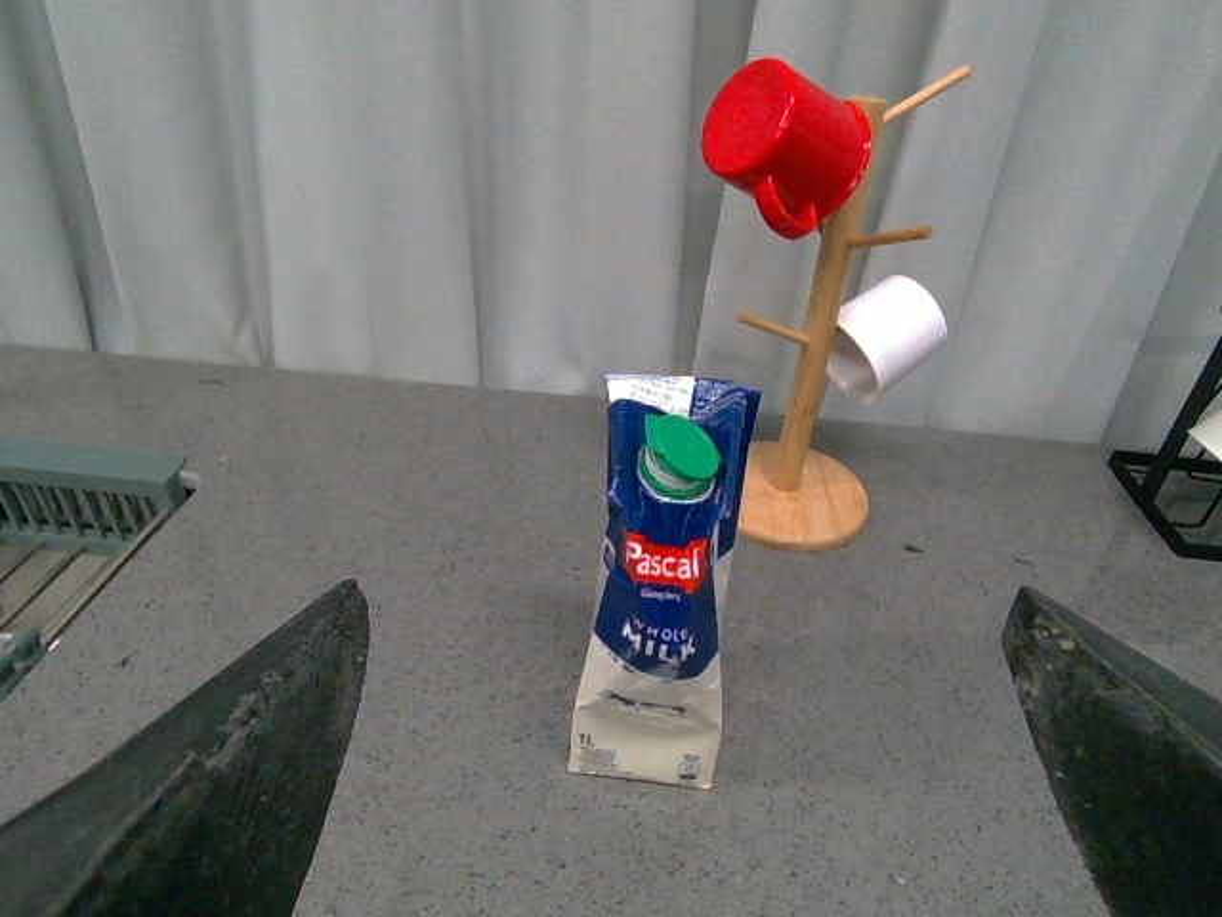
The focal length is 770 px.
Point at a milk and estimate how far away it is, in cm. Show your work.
Position in the image: (659, 648)
Endpoints: (600, 573), (727, 587)
Apparent size = sqrt((727 - 600)^2 + (587 - 573)^2) = 128 px
Real size: about 5.3 cm
Depth = focal length * real size / apparent size = 770 * 5.3 / 128 = 31.9 cm
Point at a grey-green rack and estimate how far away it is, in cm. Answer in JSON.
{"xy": [75, 497], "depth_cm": 60.2}
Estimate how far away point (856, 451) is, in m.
0.678
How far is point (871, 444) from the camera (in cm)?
69.2
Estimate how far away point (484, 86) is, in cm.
60.9
